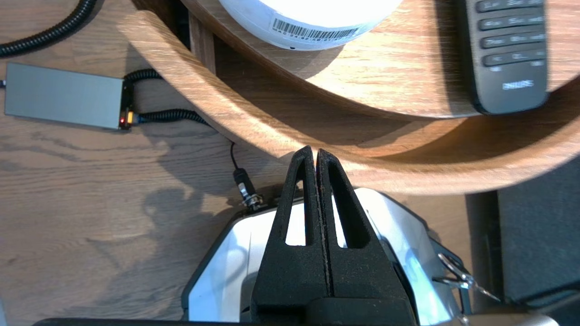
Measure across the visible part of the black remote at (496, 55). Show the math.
Real size ≈ 4.0 cm
Opposite edges: (463, 57), (547, 53)
Size in the image = √((547 − 463)² + (57 − 53)²) = 84 px
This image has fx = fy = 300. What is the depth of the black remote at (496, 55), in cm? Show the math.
Depth = focal length × real size / size in the image = 300 × 4.0 / 84 = 14.3 cm
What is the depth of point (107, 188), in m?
0.675
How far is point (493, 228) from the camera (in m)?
0.765
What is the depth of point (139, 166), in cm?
68.5
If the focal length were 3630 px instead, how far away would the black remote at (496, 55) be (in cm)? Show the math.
Depth = focal length × real size / size in the image = 3630 × 4.0 / 84 = 172.9 cm
